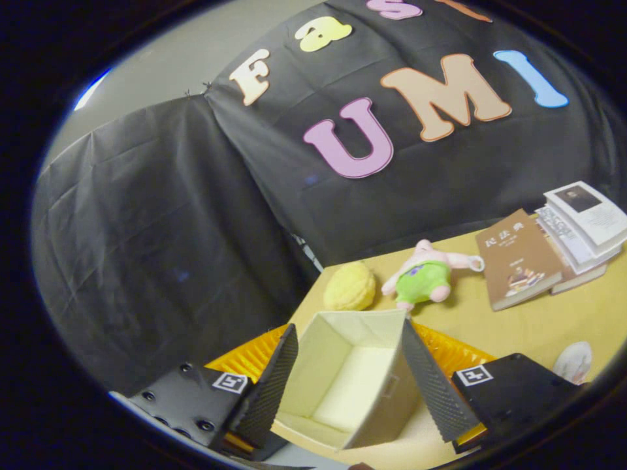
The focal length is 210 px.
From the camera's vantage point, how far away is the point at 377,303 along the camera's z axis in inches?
21.03

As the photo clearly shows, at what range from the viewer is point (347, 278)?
572mm

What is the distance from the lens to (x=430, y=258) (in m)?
0.418

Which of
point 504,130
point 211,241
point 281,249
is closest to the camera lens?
point 504,130

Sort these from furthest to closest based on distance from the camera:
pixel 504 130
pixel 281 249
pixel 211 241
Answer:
pixel 281 249, pixel 211 241, pixel 504 130

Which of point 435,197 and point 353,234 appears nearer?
point 435,197

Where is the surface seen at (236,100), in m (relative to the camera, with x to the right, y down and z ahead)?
(-0.430, -0.771, 0.819)

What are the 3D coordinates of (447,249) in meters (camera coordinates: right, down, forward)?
(0.402, 0.049, 0.559)

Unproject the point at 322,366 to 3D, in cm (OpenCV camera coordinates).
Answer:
(0.6, 30.6, 36.0)

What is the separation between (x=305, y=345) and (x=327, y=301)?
22.9 cm

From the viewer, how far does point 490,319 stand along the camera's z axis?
0.907 feet

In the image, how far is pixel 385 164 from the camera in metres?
0.672

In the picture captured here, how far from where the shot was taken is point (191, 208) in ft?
2.602

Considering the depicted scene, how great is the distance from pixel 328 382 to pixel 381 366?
0.411ft

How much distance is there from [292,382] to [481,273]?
0.499 m

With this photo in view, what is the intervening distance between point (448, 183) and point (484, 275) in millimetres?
377

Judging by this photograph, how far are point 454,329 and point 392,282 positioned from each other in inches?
8.21

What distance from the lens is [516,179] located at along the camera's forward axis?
429 mm

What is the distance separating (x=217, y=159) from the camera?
2.971 feet

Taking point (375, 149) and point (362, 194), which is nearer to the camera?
point (375, 149)

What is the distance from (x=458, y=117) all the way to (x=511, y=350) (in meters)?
0.714

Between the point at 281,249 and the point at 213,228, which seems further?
the point at 281,249

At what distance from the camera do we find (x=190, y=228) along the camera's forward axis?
774mm
